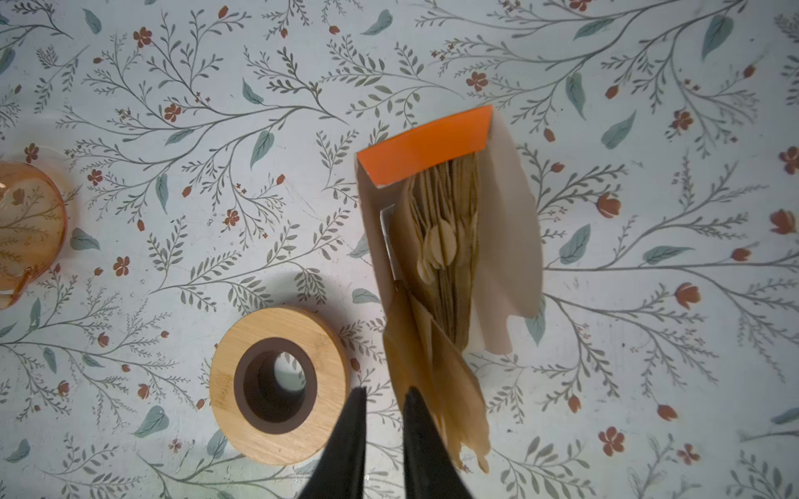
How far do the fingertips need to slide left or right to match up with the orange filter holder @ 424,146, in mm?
Right by 16 millimetres

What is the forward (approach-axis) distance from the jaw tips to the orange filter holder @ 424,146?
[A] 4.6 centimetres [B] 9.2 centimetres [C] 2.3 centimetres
[A]

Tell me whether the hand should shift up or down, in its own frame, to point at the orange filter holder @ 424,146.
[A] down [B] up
[B]

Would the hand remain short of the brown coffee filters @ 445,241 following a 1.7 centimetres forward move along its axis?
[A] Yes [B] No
[A]

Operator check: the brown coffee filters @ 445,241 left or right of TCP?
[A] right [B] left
[A]

